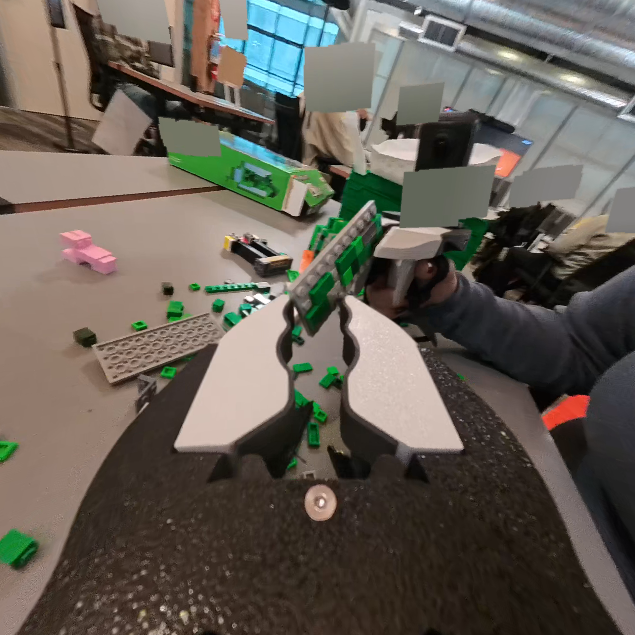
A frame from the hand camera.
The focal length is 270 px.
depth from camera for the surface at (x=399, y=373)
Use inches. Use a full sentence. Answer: The distance between the lens and the surface at (x=399, y=373) is 3in.
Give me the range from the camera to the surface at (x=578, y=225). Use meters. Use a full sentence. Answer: Looking through the camera, the surface at (x=578, y=225) is about 2.22m away.
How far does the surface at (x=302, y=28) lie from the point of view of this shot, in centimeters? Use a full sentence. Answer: In this image, the depth of the surface at (x=302, y=28) is roughly 472cm.
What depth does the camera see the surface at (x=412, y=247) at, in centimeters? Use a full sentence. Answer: The surface at (x=412, y=247) appears at a camera distance of 17cm.
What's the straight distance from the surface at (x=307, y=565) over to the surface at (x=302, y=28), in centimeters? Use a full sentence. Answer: A string stretched from the surface at (x=307, y=565) to the surface at (x=302, y=28) would measure 697cm.
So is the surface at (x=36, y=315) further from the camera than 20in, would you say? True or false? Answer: False.
